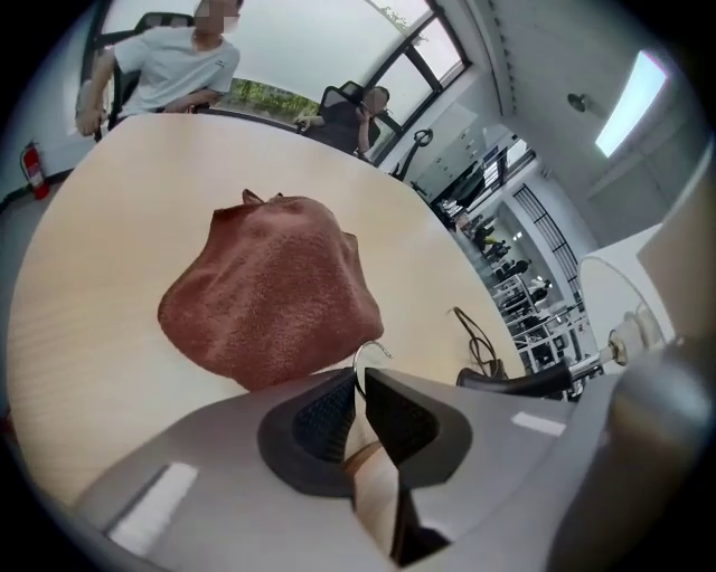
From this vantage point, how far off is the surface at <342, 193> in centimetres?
25.8
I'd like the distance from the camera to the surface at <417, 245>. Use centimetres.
33.2
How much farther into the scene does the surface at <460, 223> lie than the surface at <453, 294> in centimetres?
475.9
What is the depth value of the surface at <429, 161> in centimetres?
173.8
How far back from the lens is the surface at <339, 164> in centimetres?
33.8
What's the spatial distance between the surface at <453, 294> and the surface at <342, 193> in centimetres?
28.7
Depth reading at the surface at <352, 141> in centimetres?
114.2
